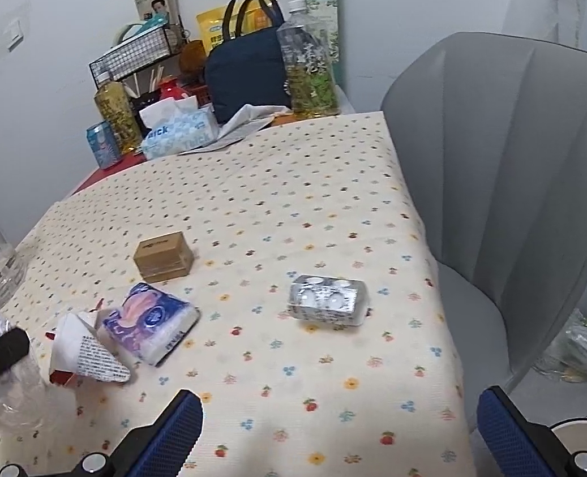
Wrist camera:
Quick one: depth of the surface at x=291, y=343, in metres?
0.212 m
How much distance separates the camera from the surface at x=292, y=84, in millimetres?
589 mm
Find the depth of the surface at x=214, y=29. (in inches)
28.9 in
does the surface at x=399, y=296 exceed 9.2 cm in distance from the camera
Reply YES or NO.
YES
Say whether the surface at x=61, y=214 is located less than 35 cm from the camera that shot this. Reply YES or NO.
NO
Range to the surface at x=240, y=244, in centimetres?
31.7 cm
